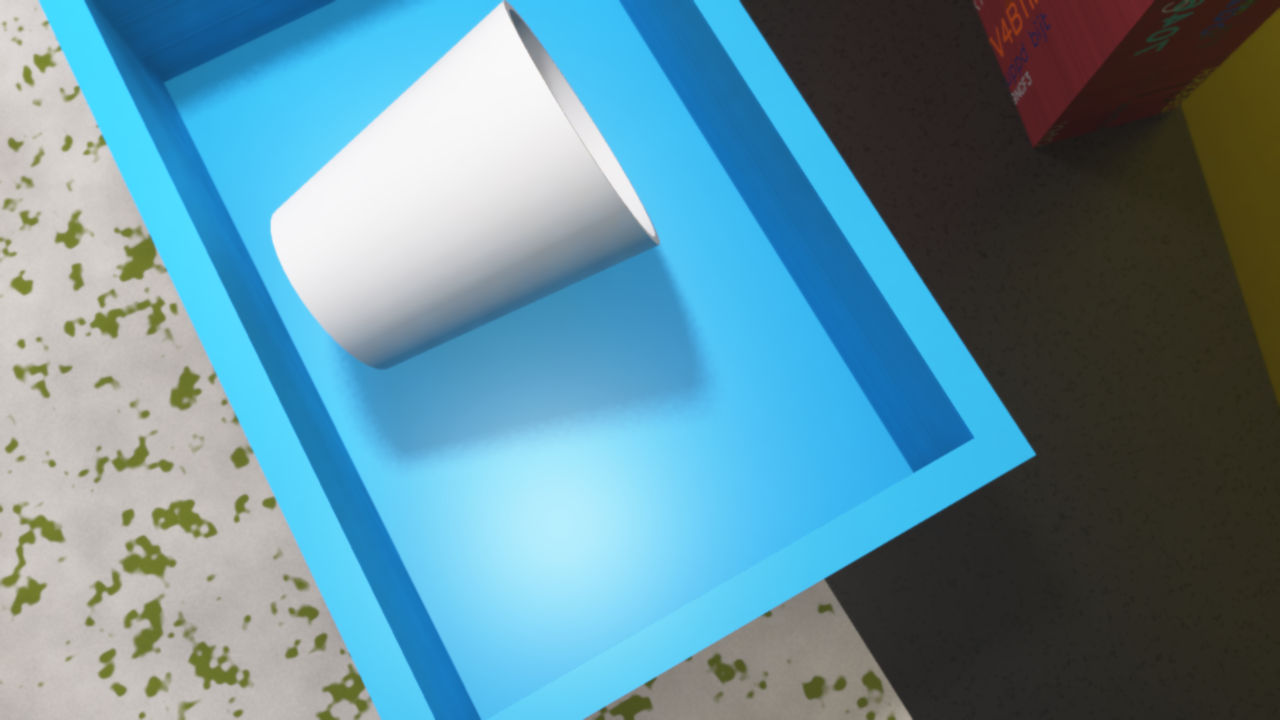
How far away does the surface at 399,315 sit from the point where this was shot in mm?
The surface at 399,315 lies at roughly 331 mm from the camera.
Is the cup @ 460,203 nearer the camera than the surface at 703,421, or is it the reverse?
In the comparison between the cup @ 460,203 and the surface at 703,421, the closer to the camera is the cup @ 460,203.
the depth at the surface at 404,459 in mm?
Looking through the camera, the surface at 404,459 is about 388 mm away.
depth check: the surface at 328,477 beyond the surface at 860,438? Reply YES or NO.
NO
